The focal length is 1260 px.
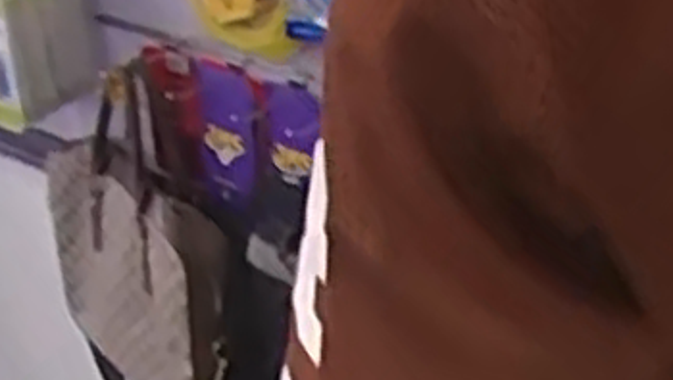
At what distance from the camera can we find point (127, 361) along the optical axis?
1.552 meters

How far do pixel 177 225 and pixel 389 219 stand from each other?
3.477ft

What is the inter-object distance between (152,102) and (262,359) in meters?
0.316

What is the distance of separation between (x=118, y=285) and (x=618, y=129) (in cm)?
131.8

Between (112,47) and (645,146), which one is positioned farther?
(112,47)

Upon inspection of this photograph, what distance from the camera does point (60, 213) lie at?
5.045 ft

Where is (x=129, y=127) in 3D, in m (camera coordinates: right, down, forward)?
(-0.226, -0.068, 1.371)

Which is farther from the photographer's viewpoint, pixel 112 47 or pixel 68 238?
pixel 68 238

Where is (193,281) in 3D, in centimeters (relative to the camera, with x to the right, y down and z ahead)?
(-15.5, 9.8, 135.9)

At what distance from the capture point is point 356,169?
1.005 feet

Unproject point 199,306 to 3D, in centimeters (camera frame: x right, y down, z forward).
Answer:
(-14.9, 12.6, 136.4)

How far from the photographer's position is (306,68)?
4.382 feet

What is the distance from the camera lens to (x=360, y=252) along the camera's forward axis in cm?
31.5

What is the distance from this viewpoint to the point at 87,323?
1.609 metres

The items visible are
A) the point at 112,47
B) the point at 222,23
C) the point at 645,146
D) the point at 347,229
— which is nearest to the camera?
the point at 645,146

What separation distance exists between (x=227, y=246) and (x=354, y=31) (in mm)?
1119

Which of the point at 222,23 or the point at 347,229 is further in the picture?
the point at 222,23

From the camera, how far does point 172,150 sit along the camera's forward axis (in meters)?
1.413

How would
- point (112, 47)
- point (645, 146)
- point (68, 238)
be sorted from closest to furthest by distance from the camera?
point (645, 146) < point (112, 47) < point (68, 238)

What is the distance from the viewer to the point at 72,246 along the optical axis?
1562 millimetres

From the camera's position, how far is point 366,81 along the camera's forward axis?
28.4 cm

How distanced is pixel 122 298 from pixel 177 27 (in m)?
0.345

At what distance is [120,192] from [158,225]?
0.135 metres
